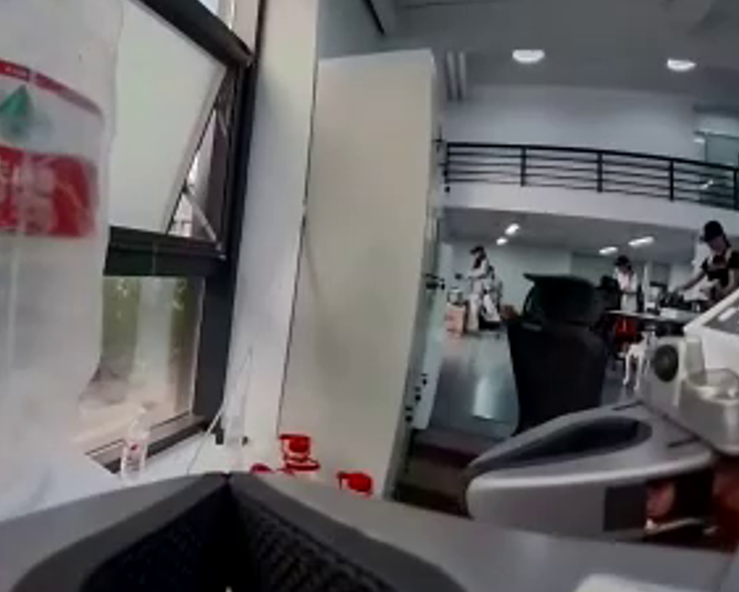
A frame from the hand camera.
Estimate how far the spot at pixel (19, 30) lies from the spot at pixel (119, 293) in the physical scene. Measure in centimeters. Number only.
113.7
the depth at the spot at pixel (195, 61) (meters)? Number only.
1.195
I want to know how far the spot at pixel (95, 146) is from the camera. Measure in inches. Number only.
8.6
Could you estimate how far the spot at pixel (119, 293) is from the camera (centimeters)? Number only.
108.9
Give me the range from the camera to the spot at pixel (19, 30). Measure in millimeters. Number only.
136
